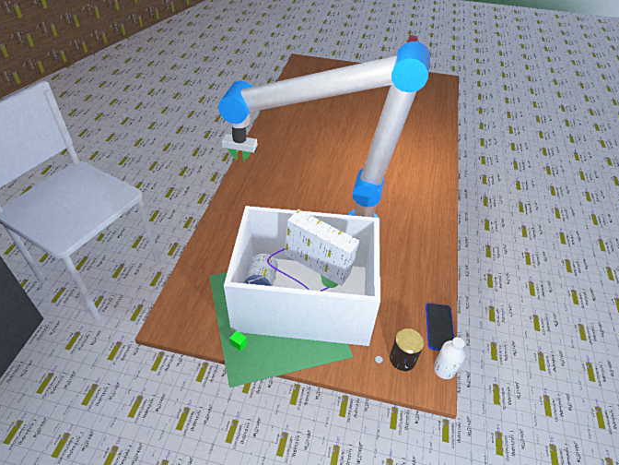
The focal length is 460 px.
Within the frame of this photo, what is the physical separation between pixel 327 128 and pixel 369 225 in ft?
2.712

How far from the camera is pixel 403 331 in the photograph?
124.1 centimetres

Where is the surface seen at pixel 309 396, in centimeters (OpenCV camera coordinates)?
(-0.2, 65.3, 184.4)

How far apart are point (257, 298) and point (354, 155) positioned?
0.943 metres

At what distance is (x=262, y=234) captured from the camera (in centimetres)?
145.4

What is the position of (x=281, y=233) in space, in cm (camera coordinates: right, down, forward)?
(-8.8, 0.4, 144.3)

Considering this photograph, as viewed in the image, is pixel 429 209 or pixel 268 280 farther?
pixel 429 209

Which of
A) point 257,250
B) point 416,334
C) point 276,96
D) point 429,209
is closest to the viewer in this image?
point 416,334

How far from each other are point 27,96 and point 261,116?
0.936 meters

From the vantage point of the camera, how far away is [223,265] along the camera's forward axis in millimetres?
1513

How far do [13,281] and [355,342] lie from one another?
1397 millimetres

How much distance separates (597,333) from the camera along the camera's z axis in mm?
2098

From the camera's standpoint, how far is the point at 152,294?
214.9 cm

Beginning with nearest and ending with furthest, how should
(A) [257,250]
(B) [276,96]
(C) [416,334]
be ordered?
(C) [416,334] → (B) [276,96] → (A) [257,250]

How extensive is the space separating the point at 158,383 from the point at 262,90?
4.055 feet

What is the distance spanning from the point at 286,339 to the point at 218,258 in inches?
14.96

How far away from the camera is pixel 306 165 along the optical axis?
188.6cm

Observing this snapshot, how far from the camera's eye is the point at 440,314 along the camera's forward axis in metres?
1.405

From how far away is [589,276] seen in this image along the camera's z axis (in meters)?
2.326

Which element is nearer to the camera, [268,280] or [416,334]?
[416,334]

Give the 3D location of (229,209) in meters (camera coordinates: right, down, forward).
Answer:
(-0.293, -0.083, 1.693)

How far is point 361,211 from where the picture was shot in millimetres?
1561
